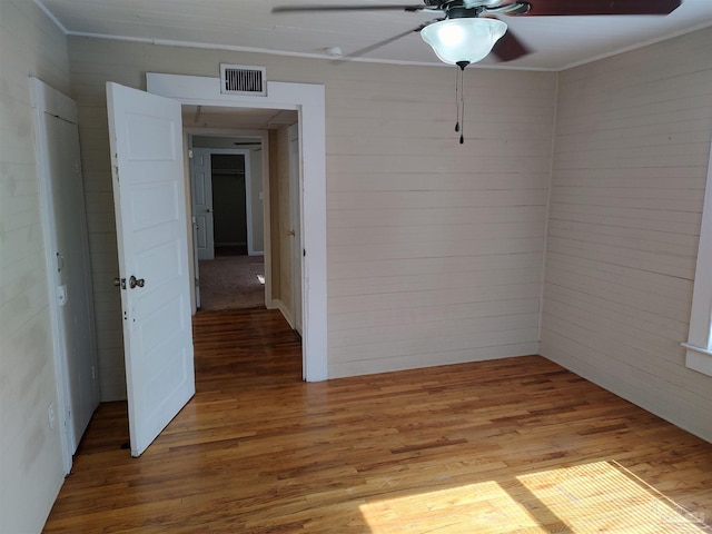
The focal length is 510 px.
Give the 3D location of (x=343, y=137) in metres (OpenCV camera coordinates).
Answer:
(-0.09, -0.92, 3.58)

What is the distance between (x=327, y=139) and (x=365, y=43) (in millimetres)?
696

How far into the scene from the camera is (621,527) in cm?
221

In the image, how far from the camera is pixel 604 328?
11.9 ft

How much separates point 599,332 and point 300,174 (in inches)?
96.1

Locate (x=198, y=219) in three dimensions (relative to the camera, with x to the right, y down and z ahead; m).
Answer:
(-2.94, -0.88, 9.45)

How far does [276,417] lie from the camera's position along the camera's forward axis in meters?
3.22

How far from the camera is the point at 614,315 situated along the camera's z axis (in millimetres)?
3541

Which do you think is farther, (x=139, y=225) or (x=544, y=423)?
(x=544, y=423)

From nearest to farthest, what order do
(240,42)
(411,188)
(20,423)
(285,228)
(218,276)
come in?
(20,423), (240,42), (411,188), (285,228), (218,276)

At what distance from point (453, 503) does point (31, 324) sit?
206 centimetres

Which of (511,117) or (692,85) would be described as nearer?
(692,85)

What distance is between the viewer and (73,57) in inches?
118

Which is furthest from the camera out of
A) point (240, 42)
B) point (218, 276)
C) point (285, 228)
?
point (218, 276)

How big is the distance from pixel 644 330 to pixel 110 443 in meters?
3.36

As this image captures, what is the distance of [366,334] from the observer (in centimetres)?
388

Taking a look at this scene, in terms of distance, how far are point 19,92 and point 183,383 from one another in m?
1.93

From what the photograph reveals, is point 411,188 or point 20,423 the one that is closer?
point 20,423

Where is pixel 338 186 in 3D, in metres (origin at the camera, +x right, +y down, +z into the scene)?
(-0.12, -0.58, 3.63)

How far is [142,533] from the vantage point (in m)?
2.16

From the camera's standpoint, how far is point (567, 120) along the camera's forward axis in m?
3.87

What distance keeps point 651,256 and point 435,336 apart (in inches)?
64.1

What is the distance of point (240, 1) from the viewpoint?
2393 mm
